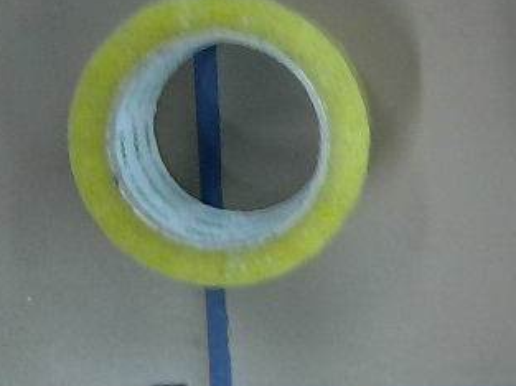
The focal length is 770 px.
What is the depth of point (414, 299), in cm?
33.5
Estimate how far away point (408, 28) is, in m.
0.320
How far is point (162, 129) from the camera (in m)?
0.330
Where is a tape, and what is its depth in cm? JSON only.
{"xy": [195, 241], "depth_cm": 28.7}
